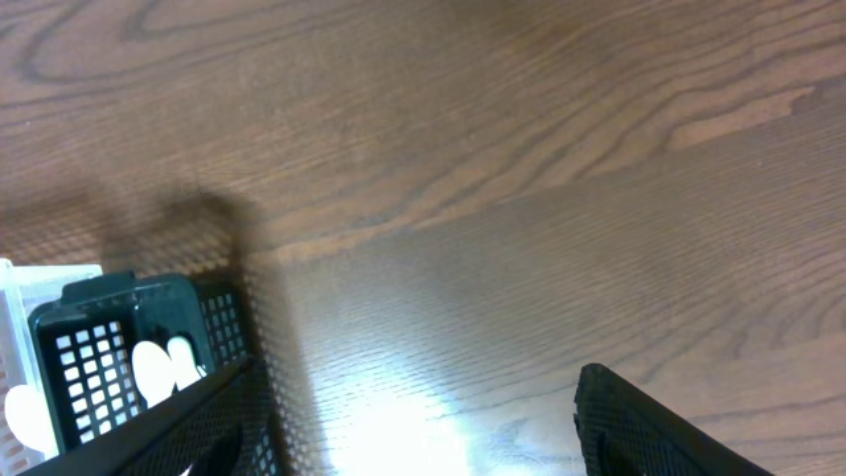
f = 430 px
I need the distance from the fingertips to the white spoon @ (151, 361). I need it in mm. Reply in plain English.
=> The straight-line distance between the gripper tips and the white spoon @ (151, 361) is 363 mm.
